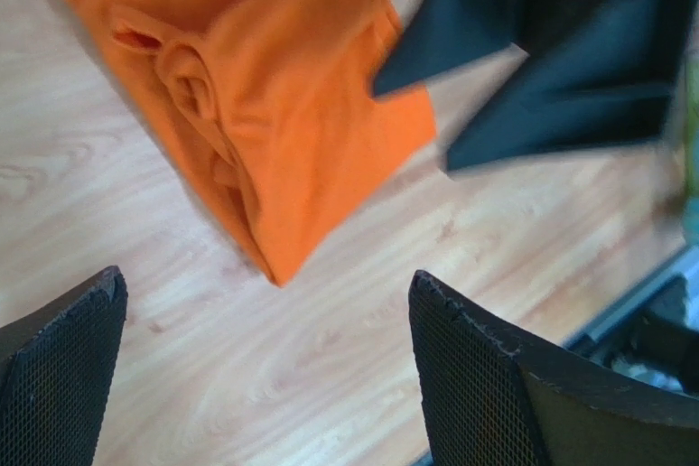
### What lateral correction lines the TCP up with the orange cloth at pixel [241, 21]?
1.5 centimetres left

### How far to go forward till I'm level with the orange cloth at pixel [241, 21]?
19.1 centimetres

